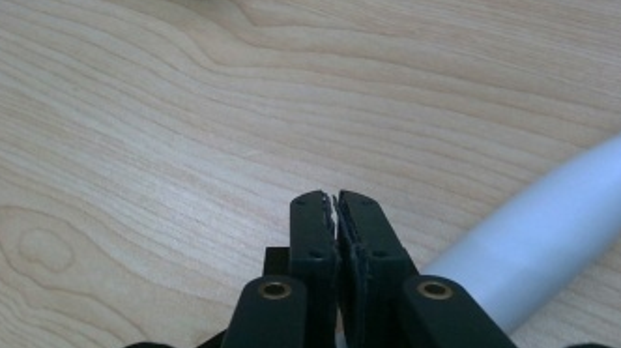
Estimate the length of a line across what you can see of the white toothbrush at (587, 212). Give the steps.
True size ≈ 2.4 cm
Endpoints: (554, 171), (610, 241)
Size in pixels = √((610 - 554)² + (241 - 171)²) = 90 px
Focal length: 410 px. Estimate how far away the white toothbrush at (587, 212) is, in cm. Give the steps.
Depth = focal length · true size / size in pixels = 410 · 2.4 / 90 = 10.9 cm
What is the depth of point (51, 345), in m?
0.124
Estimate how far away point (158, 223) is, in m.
0.137
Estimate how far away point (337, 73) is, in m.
0.154
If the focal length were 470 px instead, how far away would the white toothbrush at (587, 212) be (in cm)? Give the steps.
Depth = focal length · true size / size in pixels = 470 · 2.4 / 90 = 12.5 cm
